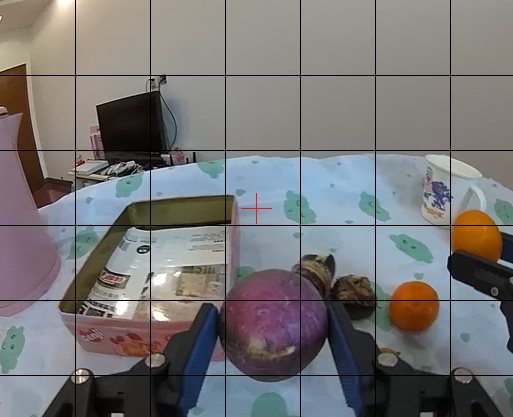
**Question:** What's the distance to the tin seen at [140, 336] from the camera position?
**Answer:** 164 mm

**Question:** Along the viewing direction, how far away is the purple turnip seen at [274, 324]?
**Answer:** 90 mm

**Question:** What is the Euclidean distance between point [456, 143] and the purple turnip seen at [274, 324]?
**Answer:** 1424 mm

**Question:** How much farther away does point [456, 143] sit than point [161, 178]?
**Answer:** 647 mm

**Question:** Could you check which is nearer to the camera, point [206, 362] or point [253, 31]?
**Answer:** point [206, 362]

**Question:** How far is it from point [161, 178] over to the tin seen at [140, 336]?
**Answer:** 270 mm

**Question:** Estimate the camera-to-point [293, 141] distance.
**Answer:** 1432 mm

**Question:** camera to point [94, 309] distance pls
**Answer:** 211 mm

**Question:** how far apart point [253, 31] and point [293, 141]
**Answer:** 697 mm

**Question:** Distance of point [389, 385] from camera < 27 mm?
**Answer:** no

